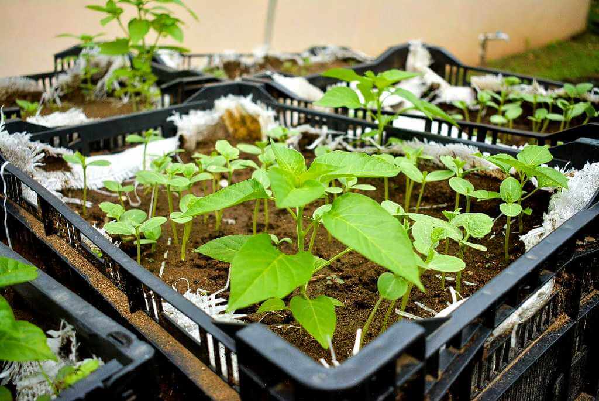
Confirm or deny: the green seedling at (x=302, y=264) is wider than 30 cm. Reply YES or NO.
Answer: NO.
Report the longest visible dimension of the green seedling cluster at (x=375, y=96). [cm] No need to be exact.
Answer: 15 cm.
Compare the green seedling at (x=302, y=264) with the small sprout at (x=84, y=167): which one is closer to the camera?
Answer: The green seedling.
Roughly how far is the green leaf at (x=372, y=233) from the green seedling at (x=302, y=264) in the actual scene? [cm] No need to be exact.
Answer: 6 cm.
